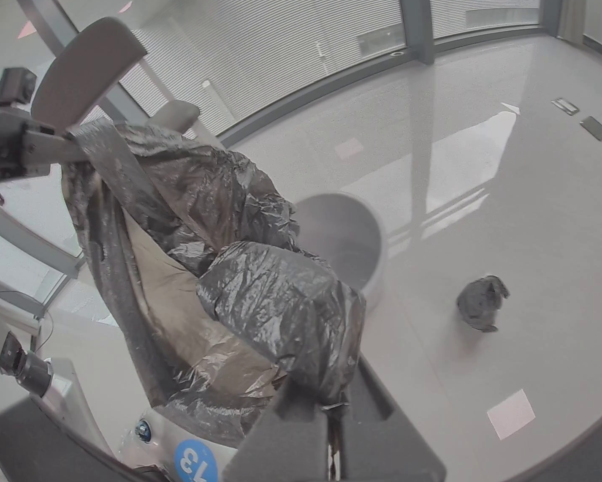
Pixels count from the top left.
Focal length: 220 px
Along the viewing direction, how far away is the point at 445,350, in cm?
About 38.3 cm.
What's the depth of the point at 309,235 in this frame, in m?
Looks like 0.481 m.
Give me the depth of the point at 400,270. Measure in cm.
Maybe 50.3 cm.
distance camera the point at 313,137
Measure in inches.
That's 34.4 in.
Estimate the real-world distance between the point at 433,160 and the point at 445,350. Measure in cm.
Straight line: 55.6 cm.
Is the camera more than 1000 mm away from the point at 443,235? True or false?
false
